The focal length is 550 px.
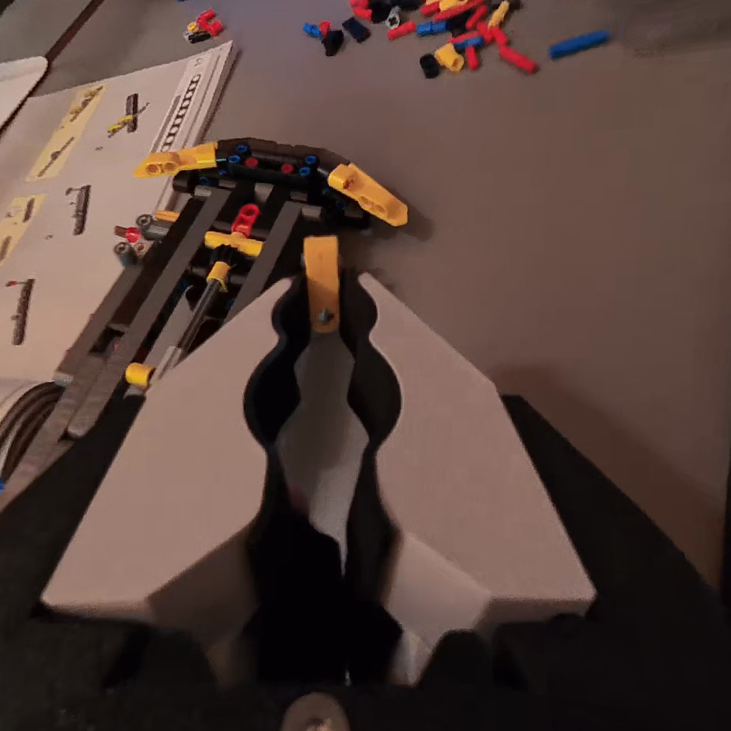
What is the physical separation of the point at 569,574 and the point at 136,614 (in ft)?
0.170

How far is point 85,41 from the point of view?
17.41 inches

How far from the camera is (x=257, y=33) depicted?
357 millimetres

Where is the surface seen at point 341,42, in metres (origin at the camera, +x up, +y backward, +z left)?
(0.191, -0.316, 0.015)

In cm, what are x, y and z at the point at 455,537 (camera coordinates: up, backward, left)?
(-2.2, -7.4, -1.1)

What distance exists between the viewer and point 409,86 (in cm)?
28.0

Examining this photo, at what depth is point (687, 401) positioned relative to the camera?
0.170 metres

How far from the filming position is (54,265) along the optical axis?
293 mm

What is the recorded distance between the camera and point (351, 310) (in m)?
0.127

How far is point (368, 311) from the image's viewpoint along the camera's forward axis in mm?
122

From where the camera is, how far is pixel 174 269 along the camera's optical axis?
20.4 centimetres

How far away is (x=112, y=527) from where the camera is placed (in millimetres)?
71

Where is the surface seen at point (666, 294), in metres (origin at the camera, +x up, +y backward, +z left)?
(0.024, -0.188, -0.097)
